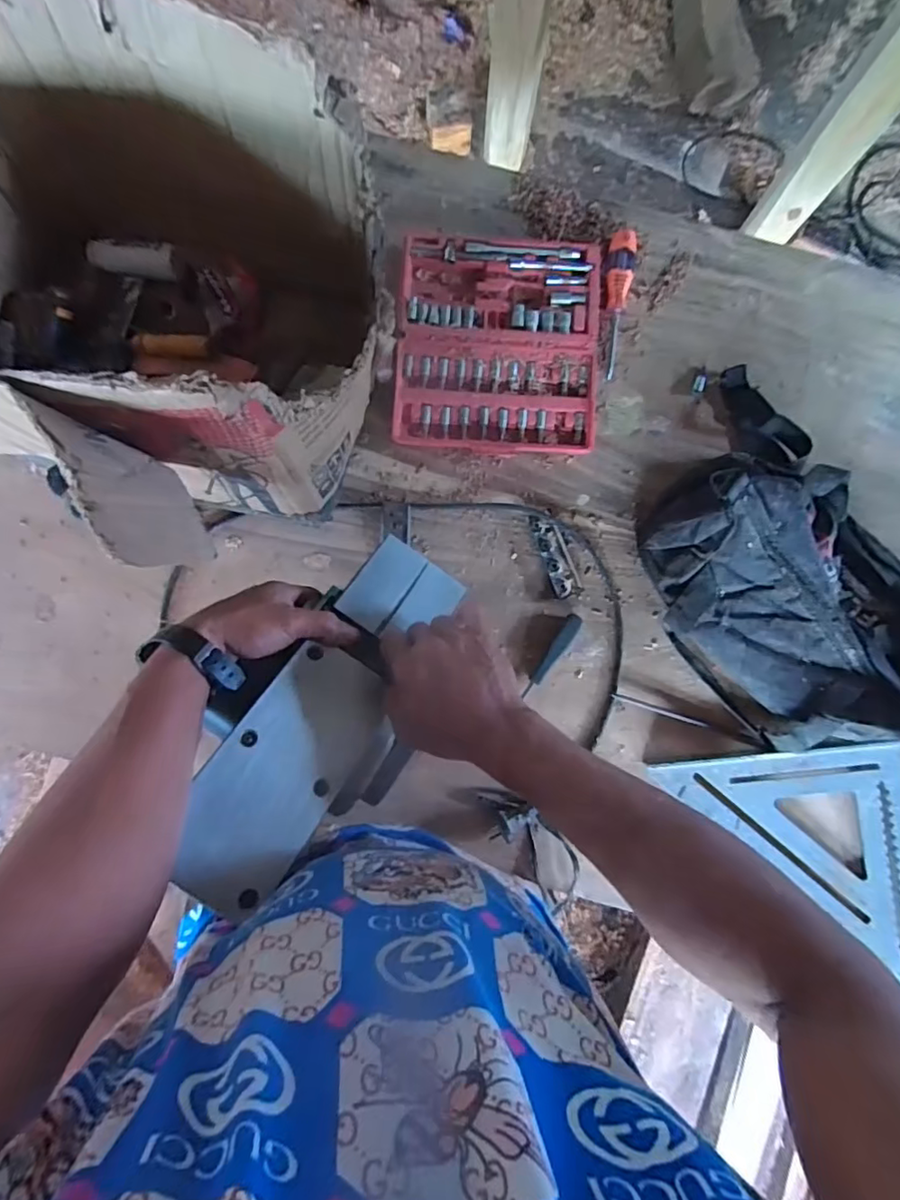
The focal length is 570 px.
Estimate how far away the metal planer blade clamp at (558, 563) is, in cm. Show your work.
Endpoints: (542, 516), (570, 599)
Real size: about 10.4 cm
Apparent size = sqrt((570 - 542)^2 + (599 - 516)^2) = 88 px
Depth = focal length * real size / apparent size = 570 * 10.4 / 88 = 67.4 cm
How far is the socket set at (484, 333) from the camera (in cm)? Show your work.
Endpoints: (492, 239), (492, 454)
Real size: about 25.8 cm
Apparent size = 454 - 239 = 215 px
Depth = focal length * real size / apparent size = 570 * 25.8 / 215 = 68.4 cm
